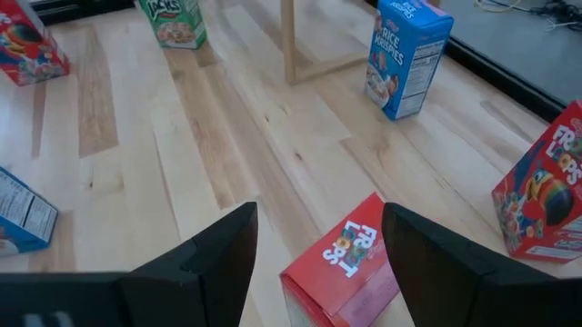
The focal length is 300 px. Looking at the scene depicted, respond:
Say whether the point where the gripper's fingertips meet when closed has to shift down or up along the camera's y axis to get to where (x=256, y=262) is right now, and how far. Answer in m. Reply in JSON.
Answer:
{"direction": "down", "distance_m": 0.071}

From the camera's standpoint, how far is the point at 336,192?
31.4 centimetres

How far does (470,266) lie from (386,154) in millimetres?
292

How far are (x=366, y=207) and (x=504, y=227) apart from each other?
20.0cm

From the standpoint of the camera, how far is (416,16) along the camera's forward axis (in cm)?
29.5

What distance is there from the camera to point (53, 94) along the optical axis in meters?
0.445

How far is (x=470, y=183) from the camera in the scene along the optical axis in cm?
31.3

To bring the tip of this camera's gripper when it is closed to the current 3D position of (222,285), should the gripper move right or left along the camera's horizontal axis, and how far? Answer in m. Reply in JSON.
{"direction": "left", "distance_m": 0.028}

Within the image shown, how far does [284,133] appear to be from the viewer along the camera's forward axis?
1.221 ft

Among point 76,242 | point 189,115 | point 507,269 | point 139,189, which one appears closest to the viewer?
point 507,269

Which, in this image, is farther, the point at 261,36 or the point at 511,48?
the point at 511,48

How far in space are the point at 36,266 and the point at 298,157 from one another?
0.280 metres

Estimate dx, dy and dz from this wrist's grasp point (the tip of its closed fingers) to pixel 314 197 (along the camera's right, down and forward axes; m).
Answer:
(0.010, 0.016, 0.202)

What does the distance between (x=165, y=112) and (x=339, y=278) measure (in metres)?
0.363

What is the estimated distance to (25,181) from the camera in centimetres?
34.1

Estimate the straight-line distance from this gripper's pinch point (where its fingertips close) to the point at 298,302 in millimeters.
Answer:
53

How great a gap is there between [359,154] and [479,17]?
2.831m

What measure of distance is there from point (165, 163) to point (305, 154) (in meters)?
0.166

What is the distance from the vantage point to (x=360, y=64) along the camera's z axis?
46.0 centimetres

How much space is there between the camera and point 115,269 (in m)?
0.272

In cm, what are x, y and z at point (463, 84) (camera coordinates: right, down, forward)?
(24.4, -11.8, 42.1)

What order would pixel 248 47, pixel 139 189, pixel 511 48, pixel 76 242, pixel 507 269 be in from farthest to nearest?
pixel 511 48 > pixel 248 47 > pixel 139 189 > pixel 76 242 > pixel 507 269

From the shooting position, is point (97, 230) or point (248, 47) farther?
point (248, 47)

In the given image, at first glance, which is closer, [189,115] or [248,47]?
[189,115]

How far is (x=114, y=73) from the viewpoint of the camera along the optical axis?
474 mm

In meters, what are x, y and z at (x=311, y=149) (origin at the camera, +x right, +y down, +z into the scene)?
(0.020, -0.019, 0.354)

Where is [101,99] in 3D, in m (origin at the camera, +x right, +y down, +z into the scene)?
(-0.286, -0.098, 0.431)
